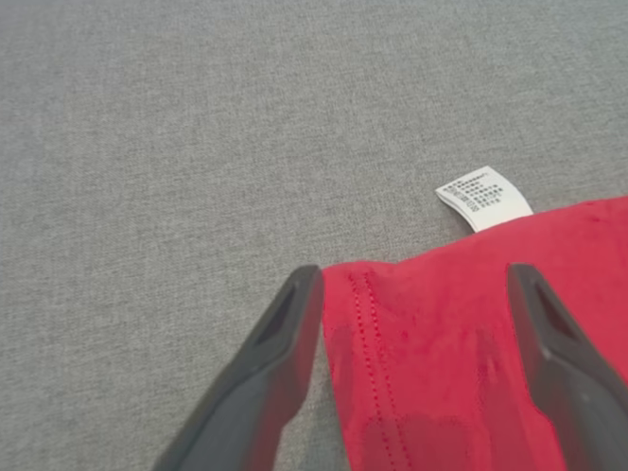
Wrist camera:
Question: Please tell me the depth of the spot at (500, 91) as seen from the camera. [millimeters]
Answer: 201 millimeters.

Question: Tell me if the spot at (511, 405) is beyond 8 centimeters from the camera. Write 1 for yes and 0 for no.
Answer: 1

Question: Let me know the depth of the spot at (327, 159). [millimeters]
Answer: 199 millimeters.

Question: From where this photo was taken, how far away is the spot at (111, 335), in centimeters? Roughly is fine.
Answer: 18 centimeters.

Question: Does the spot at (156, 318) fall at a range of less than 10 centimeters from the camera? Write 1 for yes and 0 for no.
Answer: 0

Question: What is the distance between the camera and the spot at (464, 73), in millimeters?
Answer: 209 millimeters.

